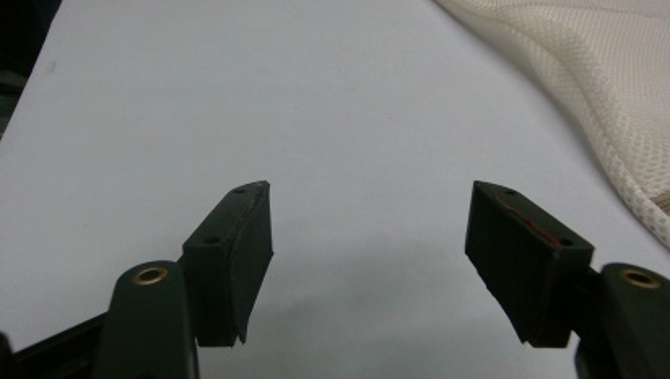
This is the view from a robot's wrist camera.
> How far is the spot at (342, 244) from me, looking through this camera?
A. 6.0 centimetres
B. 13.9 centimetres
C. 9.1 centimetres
B. 13.9 centimetres
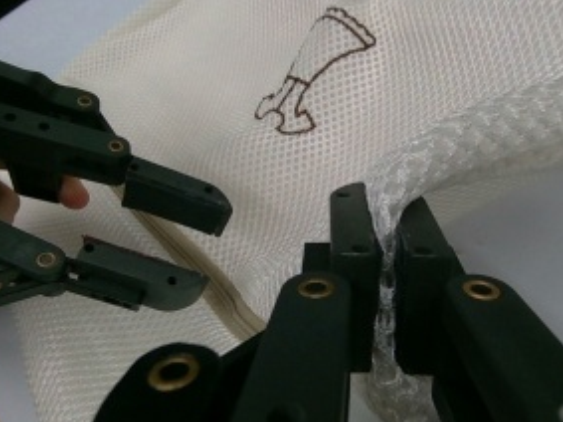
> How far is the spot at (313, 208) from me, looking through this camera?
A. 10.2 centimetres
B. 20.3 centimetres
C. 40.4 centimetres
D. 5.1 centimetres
B. 20.3 centimetres
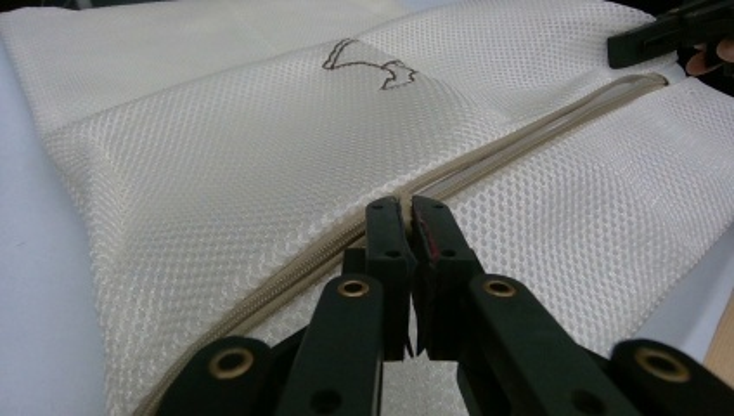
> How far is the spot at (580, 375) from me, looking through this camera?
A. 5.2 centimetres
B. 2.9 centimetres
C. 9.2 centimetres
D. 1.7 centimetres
A. 5.2 centimetres
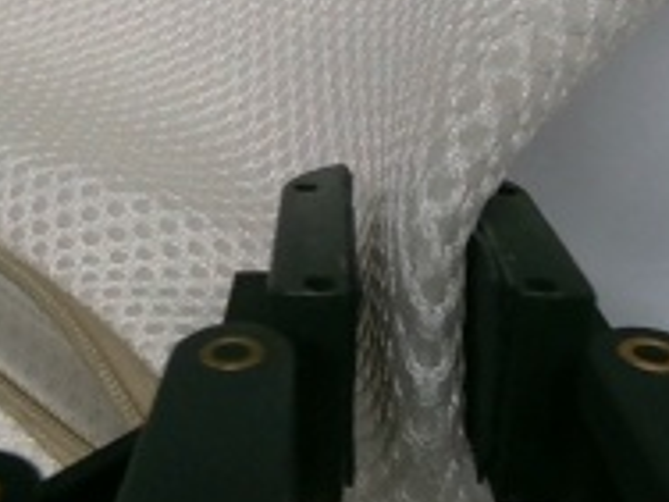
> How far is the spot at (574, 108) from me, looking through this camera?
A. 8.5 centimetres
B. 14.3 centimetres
B. 14.3 centimetres
